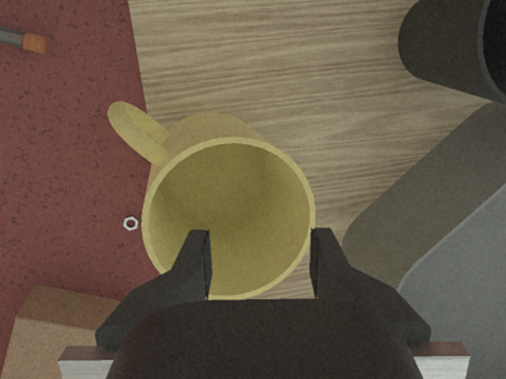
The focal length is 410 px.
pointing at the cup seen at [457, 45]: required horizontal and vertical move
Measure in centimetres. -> 11 cm right, then 7 cm up
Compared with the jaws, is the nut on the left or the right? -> left
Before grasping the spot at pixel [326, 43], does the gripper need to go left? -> no
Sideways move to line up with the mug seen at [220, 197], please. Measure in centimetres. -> 3 cm left
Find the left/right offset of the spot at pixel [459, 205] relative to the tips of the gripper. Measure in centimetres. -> 13 cm right
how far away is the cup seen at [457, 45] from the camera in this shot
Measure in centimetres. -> 22 cm
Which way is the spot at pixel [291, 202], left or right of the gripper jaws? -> right
